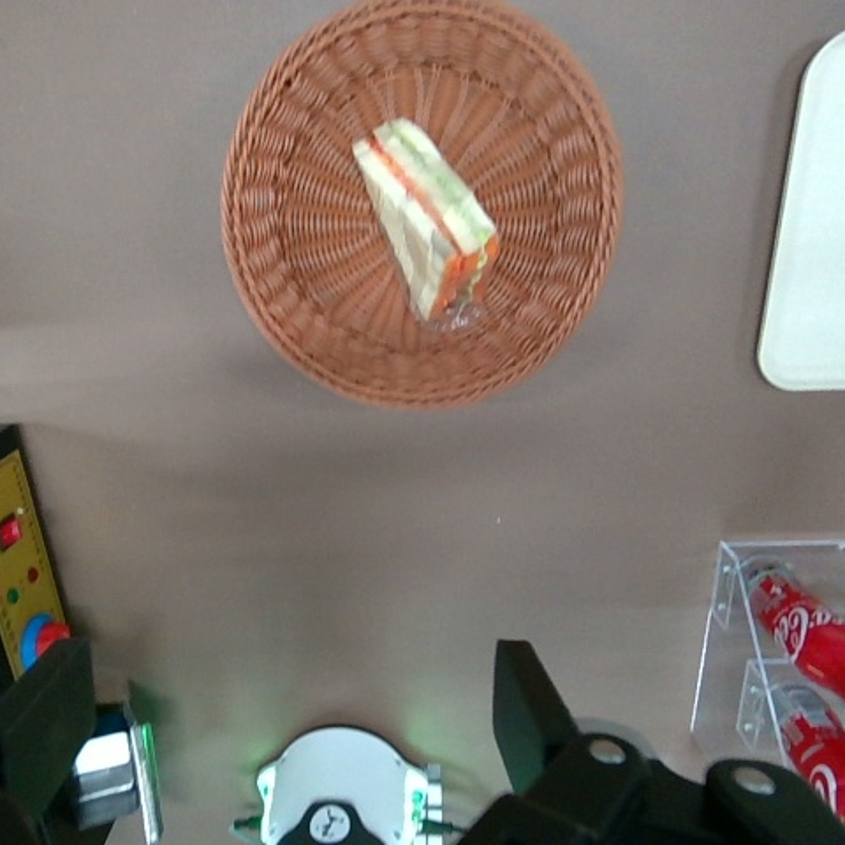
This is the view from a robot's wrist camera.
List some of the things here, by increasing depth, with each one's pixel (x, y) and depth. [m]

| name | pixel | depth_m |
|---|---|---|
| wrapped sandwich | [442, 242] | 0.438 |
| round wicker basket | [506, 102] | 0.511 |

